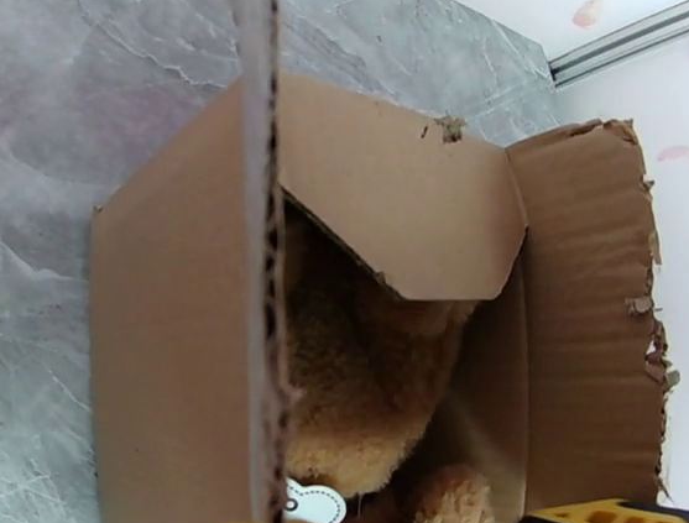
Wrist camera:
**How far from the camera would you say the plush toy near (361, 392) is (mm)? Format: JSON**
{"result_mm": 193}

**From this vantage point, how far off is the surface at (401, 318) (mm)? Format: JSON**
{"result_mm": 188}

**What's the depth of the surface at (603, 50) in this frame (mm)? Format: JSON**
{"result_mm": 601}

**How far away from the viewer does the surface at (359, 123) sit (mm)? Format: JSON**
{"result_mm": 157}

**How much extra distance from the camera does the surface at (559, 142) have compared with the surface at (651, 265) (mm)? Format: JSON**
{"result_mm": 36}

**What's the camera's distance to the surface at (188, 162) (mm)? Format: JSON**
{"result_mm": 160}

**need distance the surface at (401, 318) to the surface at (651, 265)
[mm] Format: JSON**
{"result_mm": 97}

